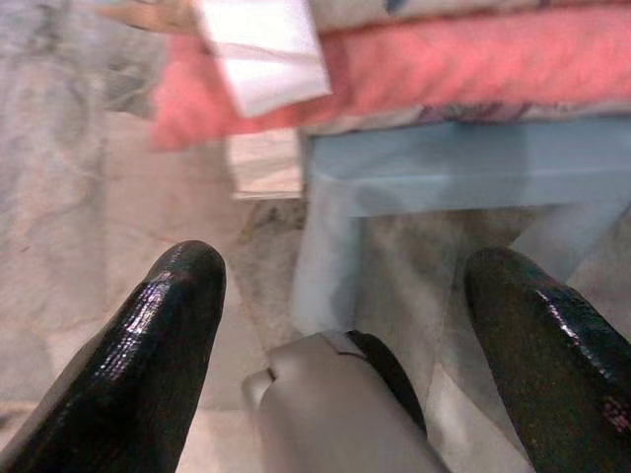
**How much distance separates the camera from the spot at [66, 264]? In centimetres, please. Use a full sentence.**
In this image, the depth of the spot at [66, 264] is roughly 58 centimetres.

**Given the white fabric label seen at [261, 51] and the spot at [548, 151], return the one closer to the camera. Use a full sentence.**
Comparing the white fabric label seen at [261, 51] with the spot at [548, 151], the nearer to the camera is the white fabric label seen at [261, 51].

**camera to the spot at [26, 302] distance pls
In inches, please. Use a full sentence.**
The depth of the spot at [26, 302] is 21 inches.

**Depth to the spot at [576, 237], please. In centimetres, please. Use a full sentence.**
Along the camera's viewing axis, the spot at [576, 237] is 38 centimetres out.

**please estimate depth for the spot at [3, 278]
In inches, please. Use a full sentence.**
From the viewpoint of this photo, the spot at [3, 278] is 22 inches away.

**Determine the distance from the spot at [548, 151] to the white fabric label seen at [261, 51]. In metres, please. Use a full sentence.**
The distance from the spot at [548, 151] to the white fabric label seen at [261, 51] is 0.22 metres.

